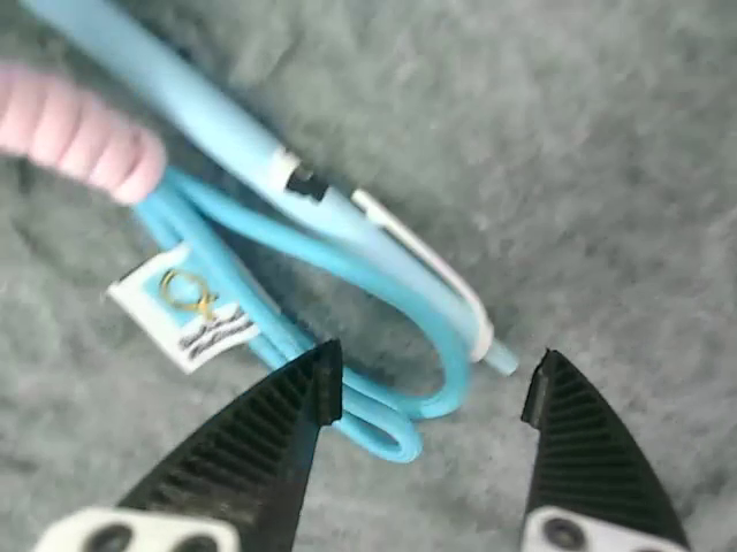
pixel [158, 36] further than 20 cm from cam
Options: No | Yes
Answer:
No
How far does the camera sit from the blue pen at [226, 143]?
Options: 7.4 cm | 11.1 cm
Answer:
11.1 cm
What's the camera's distance to pixel [75, 329]?
Options: 6.9 cm | 13.5 cm | 9.6 cm | 4.9 cm
Answer:
13.5 cm
What depth would a depth sensor at the camera report for the small tag at [184, 305]?
Options: 26.6 cm | 12.5 cm
Answer:
12.5 cm
What is the depth value of pixel [561, 61]?
Options: 11.3 cm | 23.9 cm | 5.3 cm | 50.5 cm
Answer:
11.3 cm
Find the depth of pixel [162, 369].
Options: 14.0 cm | 6.6 cm
Answer:
14.0 cm
So how far away from us is pixel [445, 370] in this picture?
Options: 6.0 cm | 2.8 cm | 28.6 cm | 13.2 cm
Answer:
13.2 cm
How do pixel [690, 465] and pixel [100, 67] compare, which is closer to the camera?
Options: pixel [690, 465] | pixel [100, 67]
Answer:
pixel [100, 67]
